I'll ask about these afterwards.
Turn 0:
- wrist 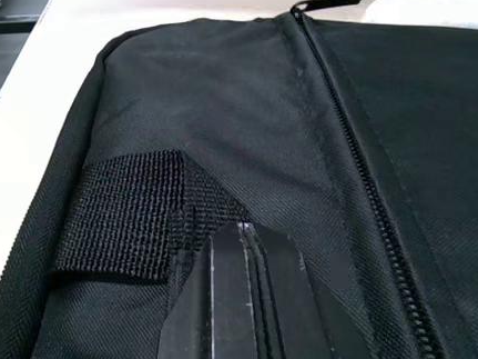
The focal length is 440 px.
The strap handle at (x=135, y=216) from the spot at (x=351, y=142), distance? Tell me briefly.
Straight line: 0.070 metres.

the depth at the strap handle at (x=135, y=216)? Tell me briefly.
It's 0.114 metres away.

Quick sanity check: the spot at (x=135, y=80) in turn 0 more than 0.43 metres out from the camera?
no

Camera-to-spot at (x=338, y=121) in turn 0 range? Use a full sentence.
The camera is 0.147 metres from the spot at (x=338, y=121) in turn 0.

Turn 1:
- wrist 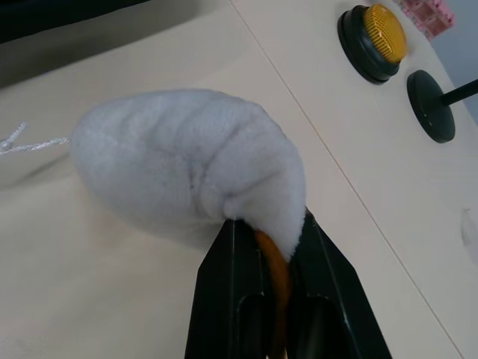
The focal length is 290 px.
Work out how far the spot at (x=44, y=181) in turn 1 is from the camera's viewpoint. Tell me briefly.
The depth is 0.098 metres.

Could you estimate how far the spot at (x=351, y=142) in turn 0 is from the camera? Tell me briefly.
It's roughly 0.137 metres from the lens.

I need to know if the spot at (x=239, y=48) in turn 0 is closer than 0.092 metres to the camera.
no

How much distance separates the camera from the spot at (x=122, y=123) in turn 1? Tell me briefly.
The depth is 0.083 metres.

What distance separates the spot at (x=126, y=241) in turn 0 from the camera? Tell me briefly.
0.108 metres from the camera.

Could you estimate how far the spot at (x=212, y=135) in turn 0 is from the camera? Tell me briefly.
It's 0.142 metres away.

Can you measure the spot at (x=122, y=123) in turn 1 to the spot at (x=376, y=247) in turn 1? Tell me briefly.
About 0.204 metres, straight-line.

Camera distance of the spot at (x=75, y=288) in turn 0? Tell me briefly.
Maybe 0.103 metres.

